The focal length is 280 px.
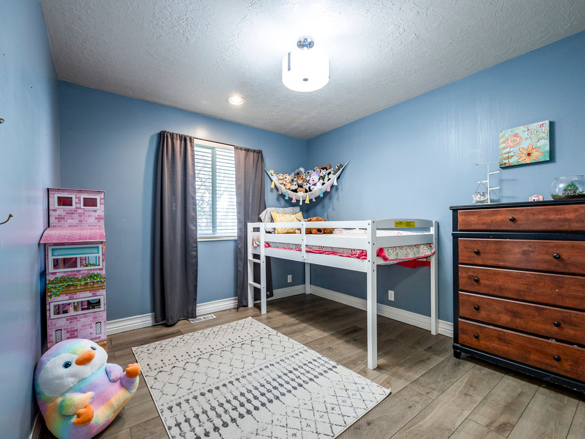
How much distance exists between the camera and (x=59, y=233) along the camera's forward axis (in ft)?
5.68

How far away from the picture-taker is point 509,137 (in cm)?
215

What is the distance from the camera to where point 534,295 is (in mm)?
1731

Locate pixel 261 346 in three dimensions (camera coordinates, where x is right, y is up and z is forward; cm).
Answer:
(-27, -109, 239)

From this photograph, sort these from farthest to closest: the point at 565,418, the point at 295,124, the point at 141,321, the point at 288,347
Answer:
the point at 295,124 → the point at 141,321 → the point at 288,347 → the point at 565,418

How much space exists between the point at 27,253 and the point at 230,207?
2242 mm

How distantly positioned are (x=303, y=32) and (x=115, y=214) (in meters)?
2.38

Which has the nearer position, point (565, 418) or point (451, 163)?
point (565, 418)

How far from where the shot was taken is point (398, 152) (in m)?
2.99

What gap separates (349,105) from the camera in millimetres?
3029

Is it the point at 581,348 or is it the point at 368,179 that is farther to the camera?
the point at 368,179

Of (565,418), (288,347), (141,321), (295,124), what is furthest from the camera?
(295,124)

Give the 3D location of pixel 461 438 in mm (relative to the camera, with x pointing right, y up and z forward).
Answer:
(835, -1080, 1339)

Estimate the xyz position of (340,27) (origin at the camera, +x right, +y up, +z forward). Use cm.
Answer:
(32, 127, 182)

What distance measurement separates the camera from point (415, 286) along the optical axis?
2.83 m

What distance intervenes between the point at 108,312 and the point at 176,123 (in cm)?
209

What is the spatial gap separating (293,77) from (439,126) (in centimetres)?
159

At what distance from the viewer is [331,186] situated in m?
3.83

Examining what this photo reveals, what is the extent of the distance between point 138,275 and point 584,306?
11.6 ft

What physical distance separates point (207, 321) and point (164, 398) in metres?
1.32

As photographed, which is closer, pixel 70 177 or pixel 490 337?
pixel 490 337

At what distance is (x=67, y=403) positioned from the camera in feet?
4.38

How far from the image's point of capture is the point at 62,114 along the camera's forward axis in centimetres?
256
